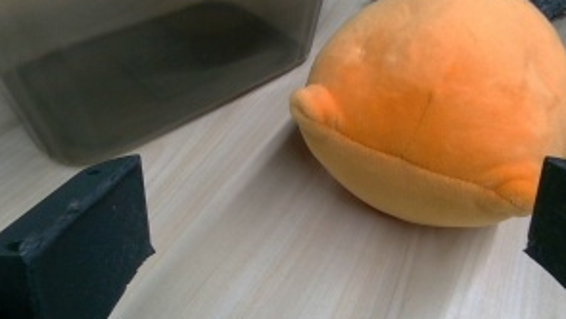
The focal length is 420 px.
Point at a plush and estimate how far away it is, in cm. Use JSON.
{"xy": [434, 106], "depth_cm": 16.0}
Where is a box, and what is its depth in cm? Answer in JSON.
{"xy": [133, 14], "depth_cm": 18.1}
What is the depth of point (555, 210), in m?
0.086
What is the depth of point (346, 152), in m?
0.175
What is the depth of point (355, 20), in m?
0.200
